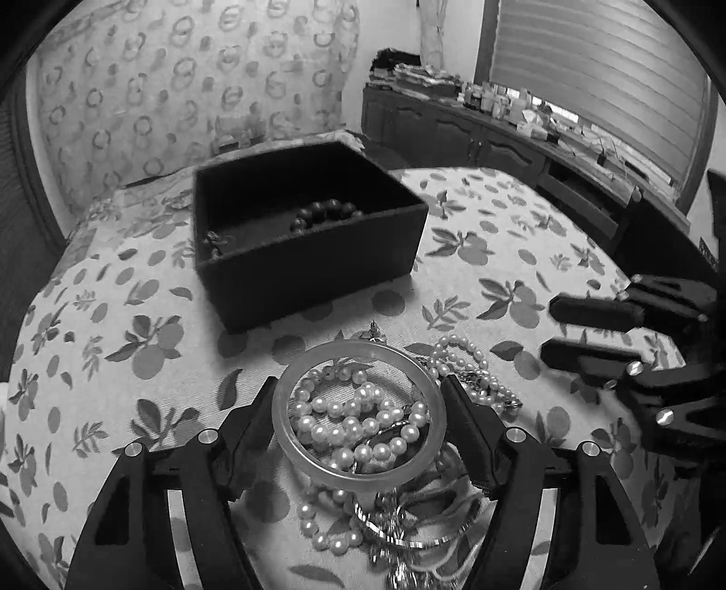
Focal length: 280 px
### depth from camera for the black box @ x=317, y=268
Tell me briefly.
The depth is 14.4 centimetres.

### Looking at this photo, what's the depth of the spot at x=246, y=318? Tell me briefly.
About 14.5 centimetres from the camera.

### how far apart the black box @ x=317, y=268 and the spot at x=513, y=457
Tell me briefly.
Straight line: 12.3 centimetres.

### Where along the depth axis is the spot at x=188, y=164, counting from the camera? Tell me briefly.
The depth is 147.0 centimetres.

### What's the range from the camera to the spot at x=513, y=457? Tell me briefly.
The depth is 6.5 centimetres.

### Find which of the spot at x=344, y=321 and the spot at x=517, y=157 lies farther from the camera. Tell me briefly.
The spot at x=517, y=157 lies farther out.

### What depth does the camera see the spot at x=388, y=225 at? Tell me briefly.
Maybe 14.5 centimetres.

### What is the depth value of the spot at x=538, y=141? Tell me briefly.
About 93.1 centimetres from the camera.

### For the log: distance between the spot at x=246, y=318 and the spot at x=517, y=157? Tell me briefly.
My estimate is 137.6 centimetres.

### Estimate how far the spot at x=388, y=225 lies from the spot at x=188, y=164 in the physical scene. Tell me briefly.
204.2 centimetres

